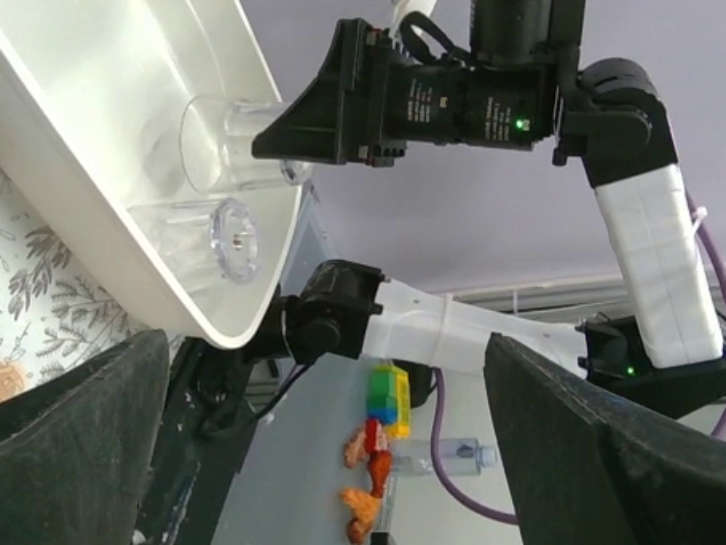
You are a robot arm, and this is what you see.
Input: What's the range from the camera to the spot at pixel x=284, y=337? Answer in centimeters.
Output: around 57.5 centimeters
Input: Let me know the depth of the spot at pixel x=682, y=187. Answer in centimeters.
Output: around 43.8 centimeters
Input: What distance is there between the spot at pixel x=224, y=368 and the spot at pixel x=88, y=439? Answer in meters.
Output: around 0.487 meters
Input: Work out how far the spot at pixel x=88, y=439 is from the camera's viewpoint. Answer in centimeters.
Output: around 10.0 centimeters
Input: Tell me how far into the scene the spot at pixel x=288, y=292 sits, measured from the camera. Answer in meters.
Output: around 0.751 meters
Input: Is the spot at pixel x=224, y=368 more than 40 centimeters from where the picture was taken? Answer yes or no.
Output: yes
